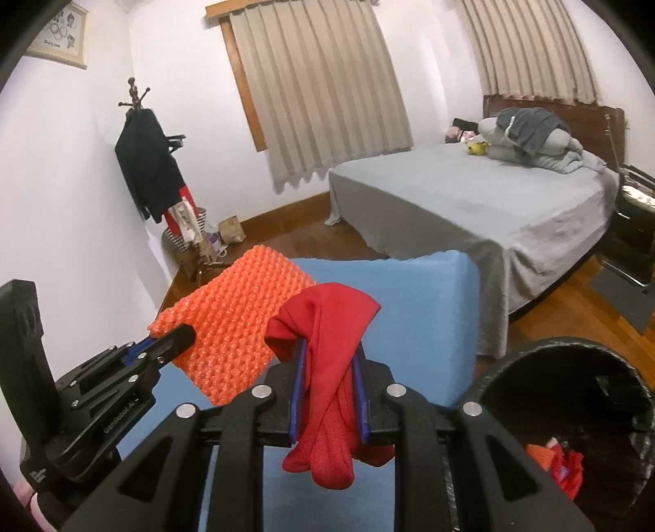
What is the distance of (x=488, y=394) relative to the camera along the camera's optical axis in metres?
0.23

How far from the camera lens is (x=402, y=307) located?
397 mm

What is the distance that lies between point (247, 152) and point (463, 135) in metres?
2.42

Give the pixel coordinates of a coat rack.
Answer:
(136, 104)

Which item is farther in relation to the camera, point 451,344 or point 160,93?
point 160,93

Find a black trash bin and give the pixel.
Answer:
(565, 347)

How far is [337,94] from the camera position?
2.00 metres

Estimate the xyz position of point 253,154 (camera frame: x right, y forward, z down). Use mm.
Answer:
(-723, 2154, -1212)

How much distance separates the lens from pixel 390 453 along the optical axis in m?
0.09

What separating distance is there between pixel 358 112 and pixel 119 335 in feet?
8.81

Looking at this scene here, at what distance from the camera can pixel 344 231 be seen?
6.522 ft

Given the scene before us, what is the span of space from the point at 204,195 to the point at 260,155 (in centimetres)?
68.3

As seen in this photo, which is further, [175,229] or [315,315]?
[175,229]

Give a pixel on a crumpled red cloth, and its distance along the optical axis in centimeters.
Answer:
[328,360], 10.3 centimeters

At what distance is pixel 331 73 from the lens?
1.86m

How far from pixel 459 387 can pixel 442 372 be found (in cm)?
3.3

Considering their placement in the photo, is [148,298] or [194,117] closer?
[148,298]

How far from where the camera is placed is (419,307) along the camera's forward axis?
385 mm

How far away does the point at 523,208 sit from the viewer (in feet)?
2.15

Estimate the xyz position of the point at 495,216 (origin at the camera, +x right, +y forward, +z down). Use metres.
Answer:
(0.539, 0.660, -0.201)

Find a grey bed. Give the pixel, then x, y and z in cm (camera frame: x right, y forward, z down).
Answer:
(470, 197), at (55.3, 82.9, -31.8)
